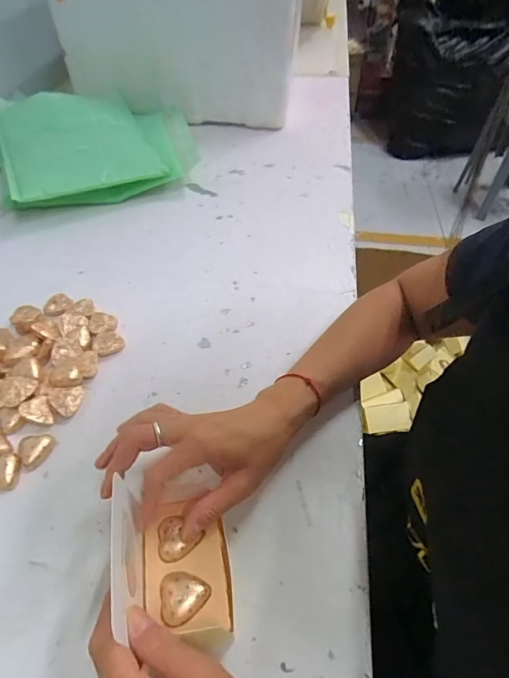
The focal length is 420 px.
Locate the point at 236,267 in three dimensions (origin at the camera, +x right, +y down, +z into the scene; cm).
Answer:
(-2.5, -9.8, 57.9)

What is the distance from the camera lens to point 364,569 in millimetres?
331

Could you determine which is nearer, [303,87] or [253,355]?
[253,355]

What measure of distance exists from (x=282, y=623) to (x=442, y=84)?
267.2cm

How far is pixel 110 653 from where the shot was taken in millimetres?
224

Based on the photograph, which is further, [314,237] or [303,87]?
[303,87]

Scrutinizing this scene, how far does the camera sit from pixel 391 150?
8.143ft

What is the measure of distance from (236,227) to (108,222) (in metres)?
0.197

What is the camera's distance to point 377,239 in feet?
6.030

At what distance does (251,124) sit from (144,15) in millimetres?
268

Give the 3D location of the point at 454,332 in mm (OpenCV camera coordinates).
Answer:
(201, -7, 422)

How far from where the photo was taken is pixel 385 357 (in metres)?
0.423

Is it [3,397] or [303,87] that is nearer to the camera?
[3,397]

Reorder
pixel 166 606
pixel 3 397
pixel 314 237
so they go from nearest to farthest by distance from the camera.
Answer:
1. pixel 166 606
2. pixel 3 397
3. pixel 314 237

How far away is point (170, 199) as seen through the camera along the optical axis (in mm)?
691

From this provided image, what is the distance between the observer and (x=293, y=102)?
95.1 cm

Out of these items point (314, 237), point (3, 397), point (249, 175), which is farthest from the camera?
point (249, 175)

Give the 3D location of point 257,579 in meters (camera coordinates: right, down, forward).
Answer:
(0.002, 0.189, 0.330)

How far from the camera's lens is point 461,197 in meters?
2.160

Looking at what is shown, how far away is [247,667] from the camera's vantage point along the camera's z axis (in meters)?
0.289

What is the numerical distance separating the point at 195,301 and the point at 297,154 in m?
0.432

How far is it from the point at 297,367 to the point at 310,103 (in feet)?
2.603

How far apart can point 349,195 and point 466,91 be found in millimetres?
2107
